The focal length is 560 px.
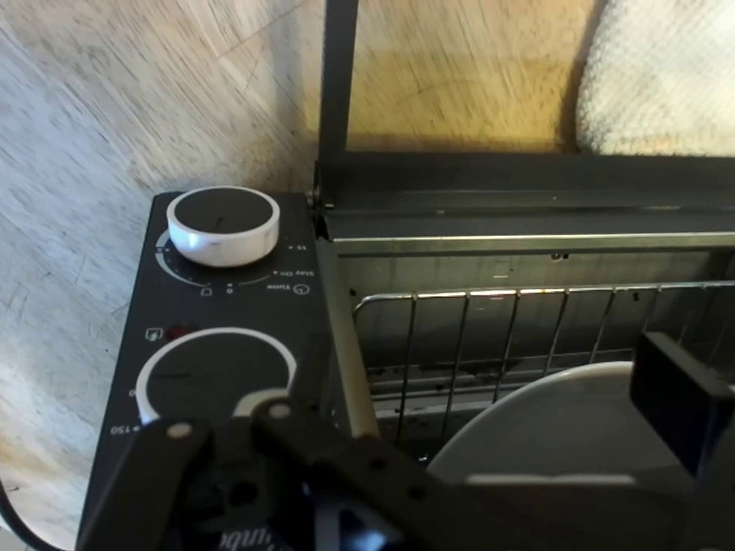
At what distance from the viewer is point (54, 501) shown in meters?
0.362

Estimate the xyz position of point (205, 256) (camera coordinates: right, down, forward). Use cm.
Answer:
(-5.8, -0.7, 20.4)

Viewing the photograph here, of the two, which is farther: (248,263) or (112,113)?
(112,113)

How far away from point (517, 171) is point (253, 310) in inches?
6.08

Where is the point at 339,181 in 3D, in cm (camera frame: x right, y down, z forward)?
(-1.3, -4.3, 25.9)

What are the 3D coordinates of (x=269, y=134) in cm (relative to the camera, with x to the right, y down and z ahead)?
(-4.7, -6.8, 27.3)

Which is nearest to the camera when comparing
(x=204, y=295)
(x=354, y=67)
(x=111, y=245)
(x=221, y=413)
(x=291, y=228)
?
(x=221, y=413)

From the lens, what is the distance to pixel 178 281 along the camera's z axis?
205mm

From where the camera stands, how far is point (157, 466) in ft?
0.321

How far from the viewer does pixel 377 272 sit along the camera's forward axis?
0.970 feet

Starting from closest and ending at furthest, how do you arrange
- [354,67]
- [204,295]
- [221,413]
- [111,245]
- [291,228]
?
1. [221,413]
2. [204,295]
3. [291,228]
4. [354,67]
5. [111,245]

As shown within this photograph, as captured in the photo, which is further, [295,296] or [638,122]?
[638,122]

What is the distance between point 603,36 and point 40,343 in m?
0.328

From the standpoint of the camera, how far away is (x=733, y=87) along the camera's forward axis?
0.945ft

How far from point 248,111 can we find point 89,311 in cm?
13.7

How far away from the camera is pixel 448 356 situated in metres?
0.322

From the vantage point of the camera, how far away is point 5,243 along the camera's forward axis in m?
0.274

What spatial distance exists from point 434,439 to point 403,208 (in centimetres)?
12.5

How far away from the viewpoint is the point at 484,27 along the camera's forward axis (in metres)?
0.266

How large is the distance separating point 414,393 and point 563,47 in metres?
0.200

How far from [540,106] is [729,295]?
166mm

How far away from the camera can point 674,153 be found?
0.296 metres
